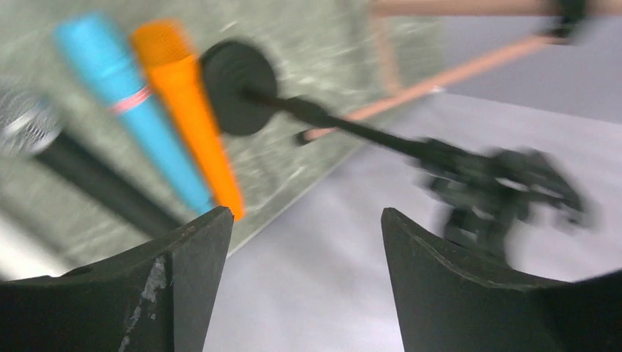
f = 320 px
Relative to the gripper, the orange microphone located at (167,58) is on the left.
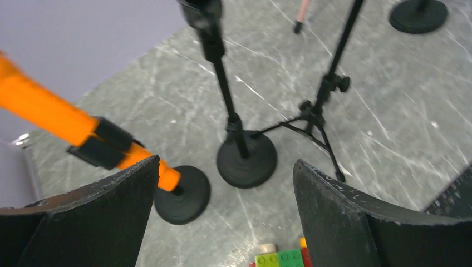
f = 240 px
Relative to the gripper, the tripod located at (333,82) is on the right.
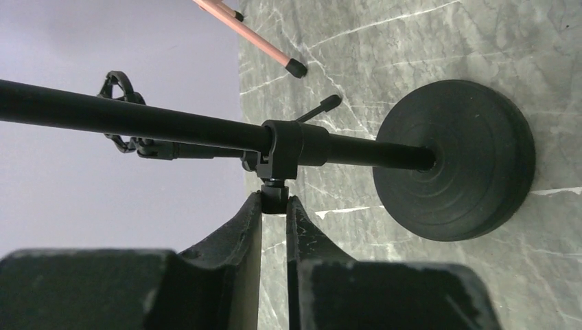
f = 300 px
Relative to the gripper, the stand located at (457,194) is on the right.
